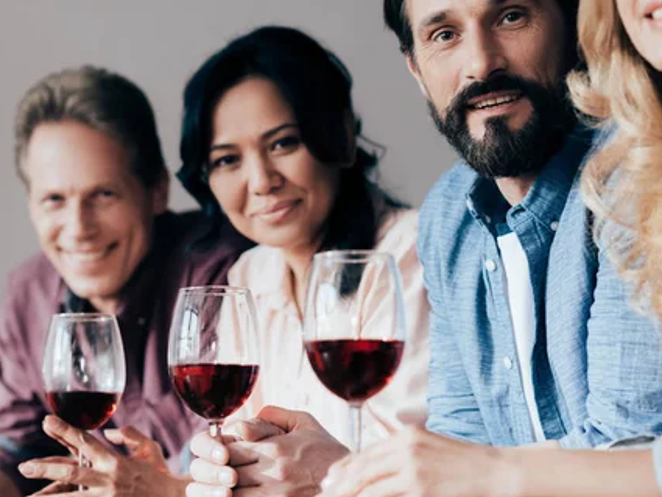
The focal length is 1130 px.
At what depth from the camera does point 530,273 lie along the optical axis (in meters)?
2.06

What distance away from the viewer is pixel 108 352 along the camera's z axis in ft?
5.17

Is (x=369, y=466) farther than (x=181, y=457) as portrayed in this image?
No

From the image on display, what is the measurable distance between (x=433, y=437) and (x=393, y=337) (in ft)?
0.55

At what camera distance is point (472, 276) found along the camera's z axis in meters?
2.21

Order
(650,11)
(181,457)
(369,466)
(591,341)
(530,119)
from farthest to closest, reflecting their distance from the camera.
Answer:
(181,457) → (530,119) → (591,341) → (650,11) → (369,466)

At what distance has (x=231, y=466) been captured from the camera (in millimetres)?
1430

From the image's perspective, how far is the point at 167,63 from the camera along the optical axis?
2.85 metres

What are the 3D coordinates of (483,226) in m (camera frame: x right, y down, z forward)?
(0.30, -0.04, 2.19)

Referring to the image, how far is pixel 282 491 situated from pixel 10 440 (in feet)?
5.36

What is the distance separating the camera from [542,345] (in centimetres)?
205

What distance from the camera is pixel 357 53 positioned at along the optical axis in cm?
268

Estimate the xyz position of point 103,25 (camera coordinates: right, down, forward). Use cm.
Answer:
(-58, -57, 290)

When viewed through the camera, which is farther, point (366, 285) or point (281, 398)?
point (281, 398)

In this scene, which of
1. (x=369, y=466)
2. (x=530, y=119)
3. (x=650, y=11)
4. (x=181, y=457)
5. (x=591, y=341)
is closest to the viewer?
(x=369, y=466)

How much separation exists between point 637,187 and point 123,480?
964 mm

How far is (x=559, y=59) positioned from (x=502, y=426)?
2.49 ft

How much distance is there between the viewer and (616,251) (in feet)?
5.47

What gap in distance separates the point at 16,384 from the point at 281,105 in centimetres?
98

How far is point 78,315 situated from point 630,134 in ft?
2.66

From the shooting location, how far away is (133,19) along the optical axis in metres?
2.87

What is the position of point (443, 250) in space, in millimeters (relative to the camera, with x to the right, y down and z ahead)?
(230, 3, 2326)

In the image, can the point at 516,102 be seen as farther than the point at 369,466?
Yes
